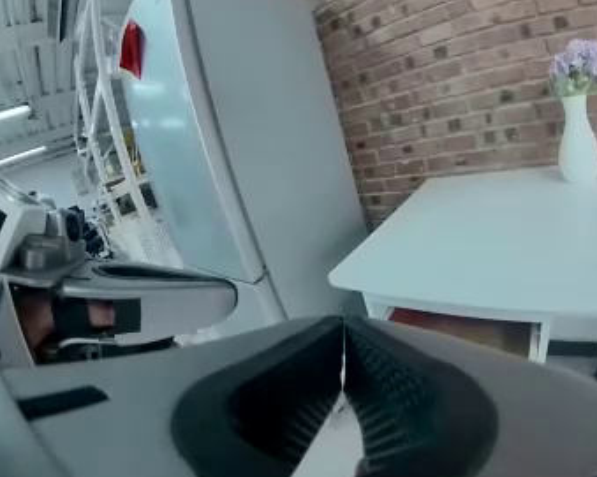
Please tell me whether the spot at pixel <420, 94> or the spot at pixel <467, 196> is farther from the camera.
[1] the spot at pixel <420, 94> [2] the spot at pixel <467, 196>
Answer:
[1]
Please report the distance between the lens and the spot at pixel <286, 282>.
[1] 75 cm [2] 12 cm [3] 22 cm [4] 41 cm
Answer:
[1]
Who's farther from the camera here, the spot at pixel <418, 256> or the spot at pixel <162, 307>?
[1] the spot at pixel <418, 256> [2] the spot at pixel <162, 307>
Answer:
[1]
What's the z-distance of the spot at pixel <499, 108> from the camera?
[1] 37 cm [2] 57 cm
Answer:
[2]
So how far away from us is the spot at pixel <287, 266> in this picture?
[1] 169 cm [2] 113 cm [3] 253 cm [4] 76 cm
Answer:
[4]
what's the real distance the spot at pixel <286, 282> to the spot at pixel <467, 196>
[1] 76 cm [2] 39 cm [3] 54 cm [4] 107 cm
Answer:
[3]
How far off is the spot at pixel <287, 266> from the spot at pixel <499, 108>?
[1] 36 cm [2] 78 cm [3] 53 cm [4] 25 cm
Answer:
[2]
What's the 3D distance the spot at pixel <162, 307> to the spot at pixel <420, 94>?
[1] 131 cm [2] 89 cm
Answer:
[2]
